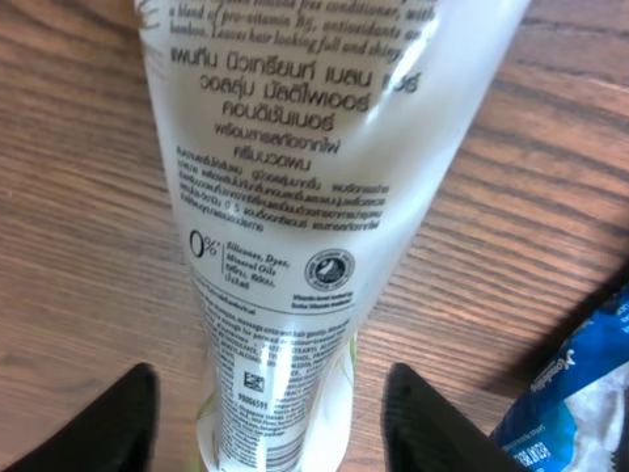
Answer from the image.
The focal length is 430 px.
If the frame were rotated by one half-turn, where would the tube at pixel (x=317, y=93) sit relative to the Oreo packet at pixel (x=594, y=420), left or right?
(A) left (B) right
(B) right
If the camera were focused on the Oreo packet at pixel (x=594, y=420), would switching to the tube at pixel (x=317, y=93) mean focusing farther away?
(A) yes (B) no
(B) no
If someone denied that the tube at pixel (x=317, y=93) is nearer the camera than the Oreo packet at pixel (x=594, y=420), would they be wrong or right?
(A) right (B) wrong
(B) wrong
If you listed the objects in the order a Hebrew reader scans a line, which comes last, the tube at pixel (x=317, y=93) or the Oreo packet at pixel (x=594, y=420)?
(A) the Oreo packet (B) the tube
(B) the tube
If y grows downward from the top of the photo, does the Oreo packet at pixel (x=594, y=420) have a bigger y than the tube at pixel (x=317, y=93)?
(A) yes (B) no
(A) yes
